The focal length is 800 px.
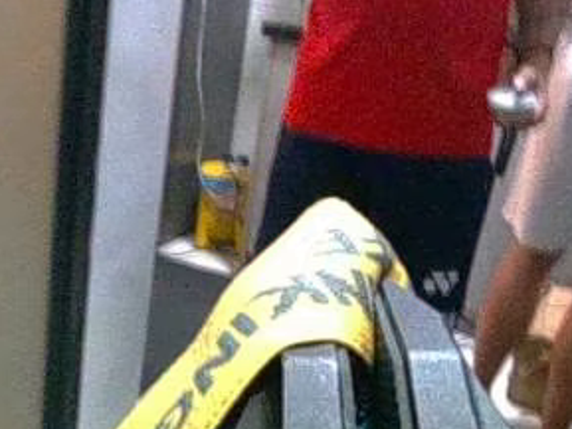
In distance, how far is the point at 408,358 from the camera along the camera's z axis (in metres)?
0.084

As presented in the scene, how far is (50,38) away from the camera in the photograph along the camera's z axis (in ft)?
3.333

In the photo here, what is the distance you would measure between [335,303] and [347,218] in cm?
2.8

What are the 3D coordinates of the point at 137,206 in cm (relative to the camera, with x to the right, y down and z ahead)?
(-23.7, -1.1, 126.7)

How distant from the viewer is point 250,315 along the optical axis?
90mm

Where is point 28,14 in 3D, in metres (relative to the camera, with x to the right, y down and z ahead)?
(-0.317, -0.245, 0.973)

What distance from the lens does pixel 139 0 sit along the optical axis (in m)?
1.137

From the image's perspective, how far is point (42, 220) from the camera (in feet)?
3.565

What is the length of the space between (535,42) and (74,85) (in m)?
0.739

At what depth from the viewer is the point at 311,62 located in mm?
1262

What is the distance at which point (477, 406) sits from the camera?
0.082 metres

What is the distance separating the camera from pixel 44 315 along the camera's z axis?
3.729 ft

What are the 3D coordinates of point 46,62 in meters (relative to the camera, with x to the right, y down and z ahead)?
(-0.308, -0.195, 1.018)

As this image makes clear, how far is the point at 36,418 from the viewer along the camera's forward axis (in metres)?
1.183
